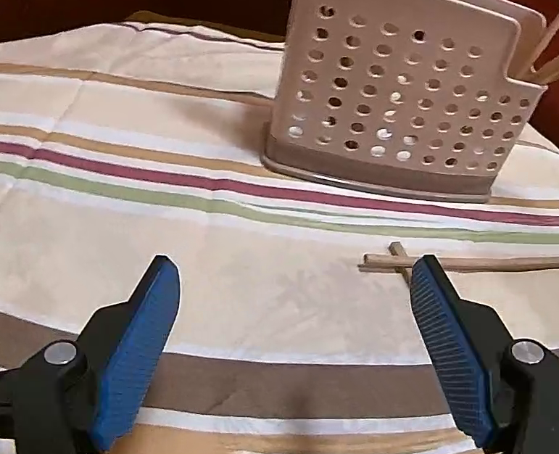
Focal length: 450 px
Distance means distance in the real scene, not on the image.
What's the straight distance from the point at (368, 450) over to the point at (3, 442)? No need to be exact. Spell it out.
Sixteen centimetres
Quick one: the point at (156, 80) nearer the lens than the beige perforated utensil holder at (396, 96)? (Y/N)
N
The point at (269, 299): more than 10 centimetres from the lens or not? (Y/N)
Y
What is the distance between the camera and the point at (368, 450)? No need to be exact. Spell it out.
Eighteen centimetres
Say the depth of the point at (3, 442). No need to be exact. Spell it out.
Fifteen centimetres
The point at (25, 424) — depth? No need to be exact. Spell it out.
Six centimetres
